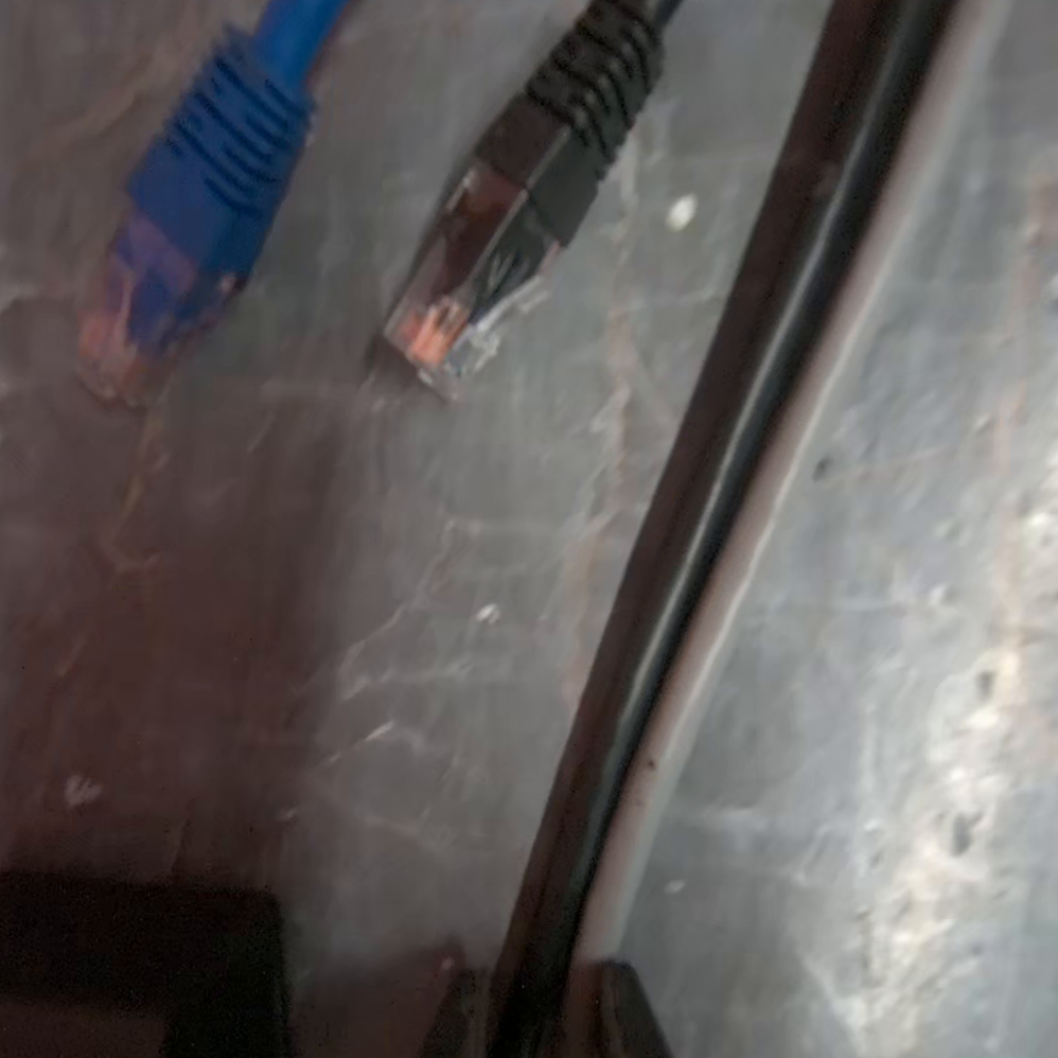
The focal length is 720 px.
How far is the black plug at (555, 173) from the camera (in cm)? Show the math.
Actual size ≈ 1.6 cm
Edges: (487, 128), (594, 200)
Size in the image = √((594 - 487)² + (200 - 128)²) = 129 px
Distance from the camera = focal length · actual size / size in the image = 720 · 1.6 / 129 = 8.9 cm
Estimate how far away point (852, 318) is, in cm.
8.7
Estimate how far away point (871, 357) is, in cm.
8.8
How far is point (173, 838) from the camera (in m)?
0.105
